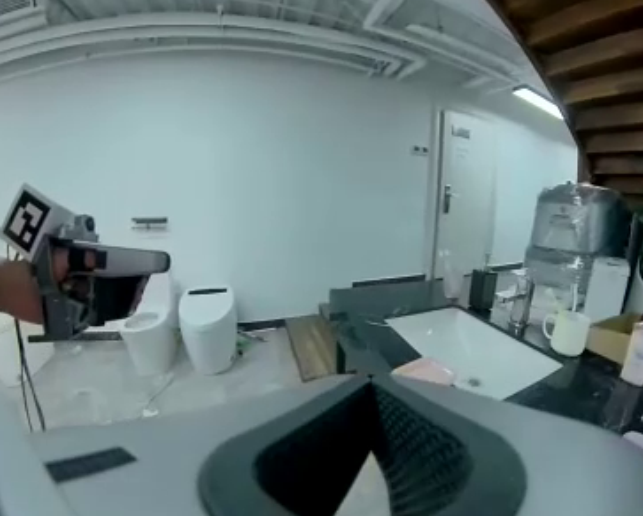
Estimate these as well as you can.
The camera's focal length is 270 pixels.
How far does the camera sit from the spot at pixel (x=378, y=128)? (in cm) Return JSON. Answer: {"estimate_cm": 241.5}
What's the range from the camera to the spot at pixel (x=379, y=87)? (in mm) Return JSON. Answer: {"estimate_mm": 2334}
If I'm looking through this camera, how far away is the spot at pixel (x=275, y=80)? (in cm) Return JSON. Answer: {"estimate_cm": 212.0}
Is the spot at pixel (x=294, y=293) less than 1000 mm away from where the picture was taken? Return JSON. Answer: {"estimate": false}
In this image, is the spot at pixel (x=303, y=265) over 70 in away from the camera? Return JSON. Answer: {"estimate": true}
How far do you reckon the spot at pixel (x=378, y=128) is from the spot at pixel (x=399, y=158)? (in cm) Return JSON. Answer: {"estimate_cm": 37.4}
